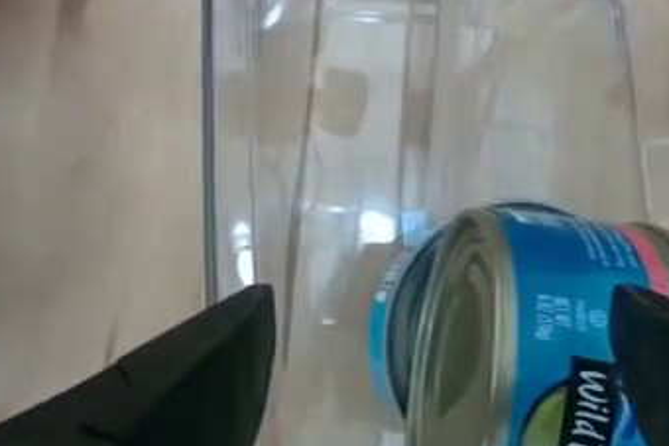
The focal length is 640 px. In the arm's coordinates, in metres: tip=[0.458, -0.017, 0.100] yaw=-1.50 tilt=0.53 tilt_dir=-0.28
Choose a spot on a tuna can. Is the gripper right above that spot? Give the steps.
Tuna can: pixel (532, 378)
Spot straight below the gripper: (356, 299)
Gap right in the image ≈ 0.015 m
Gap up in the image ≈ -0.013 m
Image right, in the arm's axes = (cos(yaw), sin(yaw)) = (cos(-1.50), sin(-1.50)) = (0.071, -0.997)
Image up, in the arm's axes = (-sin(yaw), cos(yaw)) = (0.997, 0.071)
Move = gap right × image right + gap up × image up = 0.015 × (0.071, -0.997) + (-0.013) × (0.997, 0.071) = (-0.012, -0.016) m
Target = tip + move = (0.458, -0.017) + (-0.012, -0.016) = (0.446, -0.033) m
Length of the move = √((-0.012)² + (-0.016)²) = 0.02000 m
Lined up (within 0.02 m)? 0.02000 ≥ 0.02, so no
